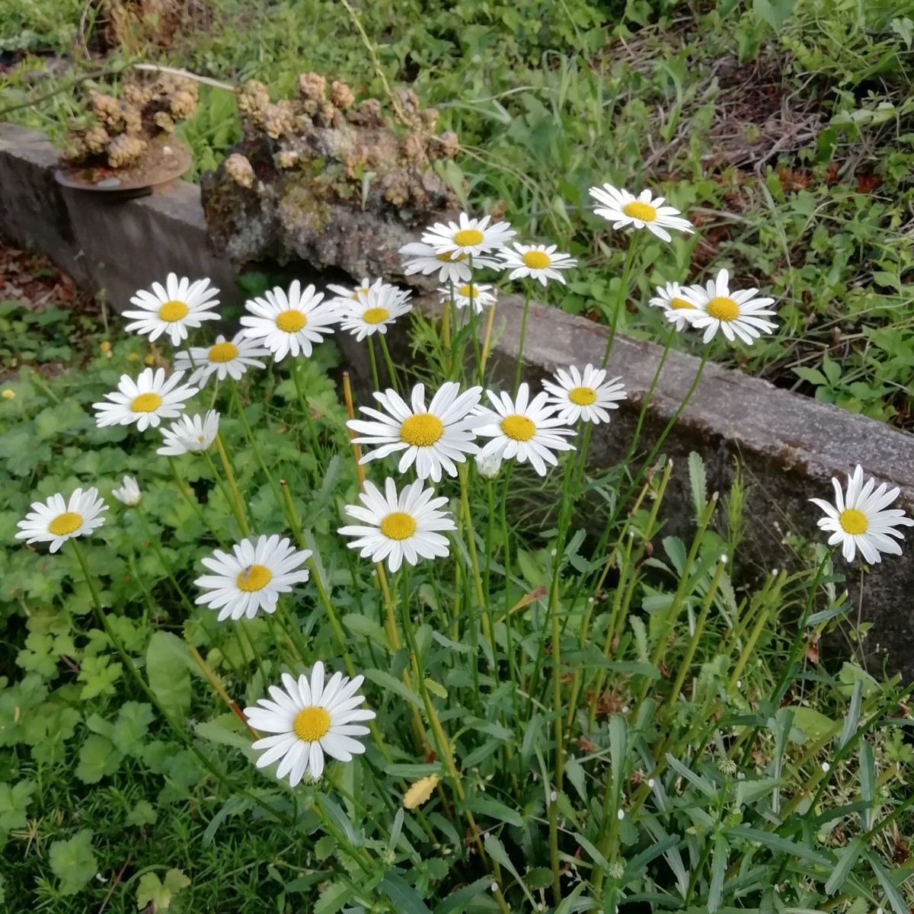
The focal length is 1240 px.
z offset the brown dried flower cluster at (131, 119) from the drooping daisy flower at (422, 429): 24.9 in
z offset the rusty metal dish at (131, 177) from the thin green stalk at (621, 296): 23.7 in
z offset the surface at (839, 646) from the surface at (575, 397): 6.2 in
